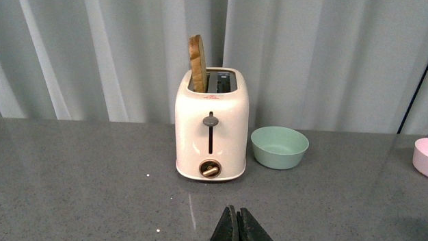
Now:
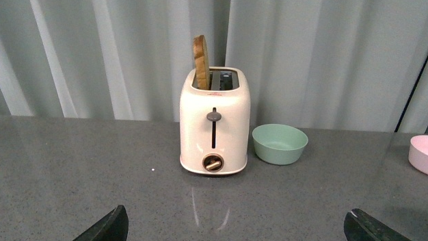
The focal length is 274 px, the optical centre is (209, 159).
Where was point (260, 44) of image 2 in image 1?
[259, 43]
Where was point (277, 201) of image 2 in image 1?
[277, 209]
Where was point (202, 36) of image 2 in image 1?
[198, 36]
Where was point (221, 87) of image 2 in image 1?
[218, 89]
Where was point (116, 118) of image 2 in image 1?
[111, 119]
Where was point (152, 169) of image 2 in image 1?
[147, 174]
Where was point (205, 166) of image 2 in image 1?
[202, 172]
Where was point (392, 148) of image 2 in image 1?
[395, 151]
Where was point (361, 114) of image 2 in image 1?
[363, 115]
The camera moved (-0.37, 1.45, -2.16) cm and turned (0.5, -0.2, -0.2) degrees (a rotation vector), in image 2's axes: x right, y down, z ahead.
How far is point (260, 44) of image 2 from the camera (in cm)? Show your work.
Same point in image 1: (259, 43)
Lens distortion: small
Corrected for the turn = (259, 43) rotated by (-0.5, 0.2, 0.2) degrees = (260, 46)
Shift in y = 46 - 44 = 2 px, too small to triangulate
Depth by eye ~ 64.6 cm
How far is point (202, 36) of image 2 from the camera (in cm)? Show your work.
Same point in image 1: (198, 36)
Lens distortion: small
Corrected for the turn = (198, 36) rotated by (-0.5, 0.2, 0.2) degrees = (199, 39)
Shift in x = 199 - 202 = -3 px, too small to triangulate
Depth by eye ~ 51.5 cm
